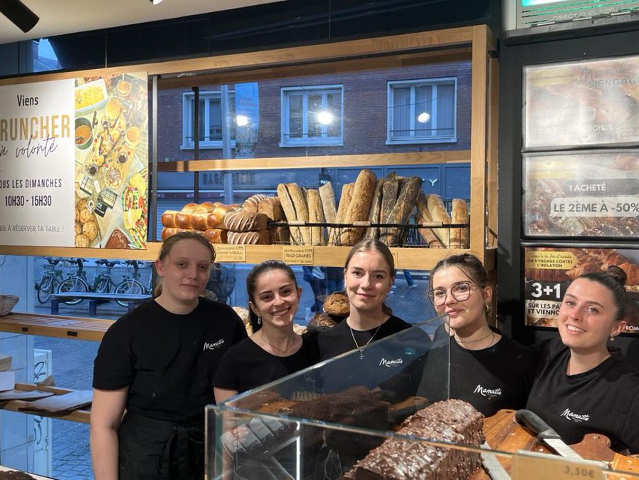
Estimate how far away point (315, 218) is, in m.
2.61
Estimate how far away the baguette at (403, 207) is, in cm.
241.4
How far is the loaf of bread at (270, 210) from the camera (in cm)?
268.9
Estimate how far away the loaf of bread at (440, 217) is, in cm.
240.0
